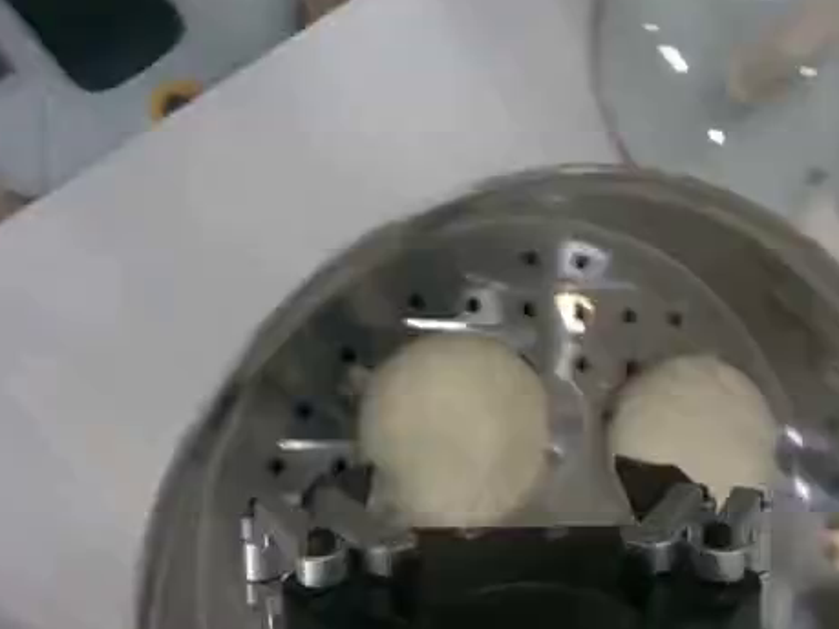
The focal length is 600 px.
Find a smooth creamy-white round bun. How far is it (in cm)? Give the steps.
Location: (695, 423)
Opposite edges: (623, 388), (774, 454)
Apparent span = √((774 - 623)² + (454 - 388)²) = 165 px
Physical span ≈ 6.6 cm
Depth = focal length · physical span / apparent span = 600 · 6.6 / 165 = 24.0 cm
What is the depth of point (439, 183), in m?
0.404
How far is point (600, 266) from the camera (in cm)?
27.0
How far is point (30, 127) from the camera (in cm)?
81.1
